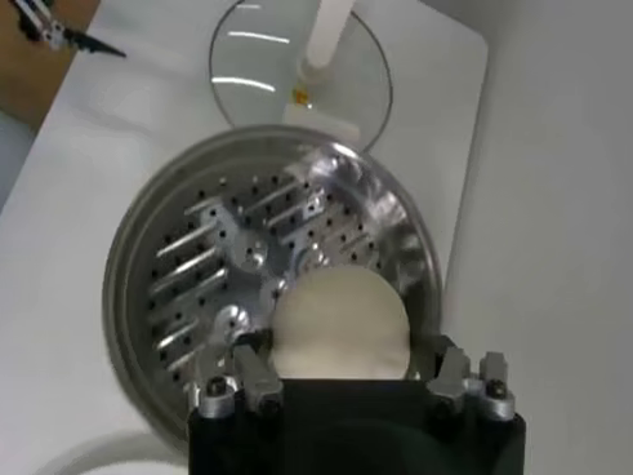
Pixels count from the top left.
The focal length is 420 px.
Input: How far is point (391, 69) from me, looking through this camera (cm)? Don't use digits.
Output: Sixty-nine centimetres
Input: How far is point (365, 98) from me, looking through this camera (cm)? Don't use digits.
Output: Sixty-seven centimetres
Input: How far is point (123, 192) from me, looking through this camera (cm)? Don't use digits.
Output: Fifty-four centimetres
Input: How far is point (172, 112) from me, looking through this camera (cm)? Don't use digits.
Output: Fifty-seven centimetres
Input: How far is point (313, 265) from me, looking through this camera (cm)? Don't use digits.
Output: Forty-five centimetres
